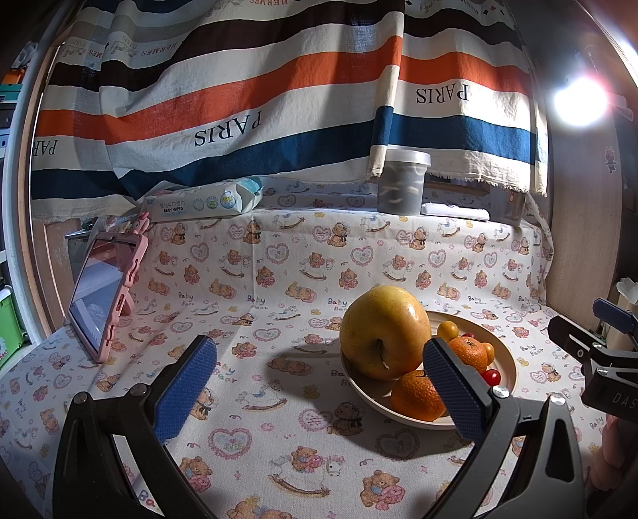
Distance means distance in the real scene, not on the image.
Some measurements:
[request] How far would I have to move to get from point 239,310 to point 144,147 in a straight line?
[reply] 13.1 inches
[request] please estimate depth for point 352,78
[reply] 12.9 inches
[request] i need the depth for point 450,431
[reply] 5.9 inches
[request] Work out how far point 286,92 is from the camera's viewpoint.
[reply] 12.4 inches
[request] Tell me the distance from the viewpoint to point 176,169.
[reply] 14.2 inches
[request] Find the distance between point 239,310 and the camera.
[reply] 14.7 inches
[request] Depth to point 144,147, please.
[reply] 12.2 inches
[request] Compute the depth of point 176,252 in camera coordinates.
[reply] 14.5 inches
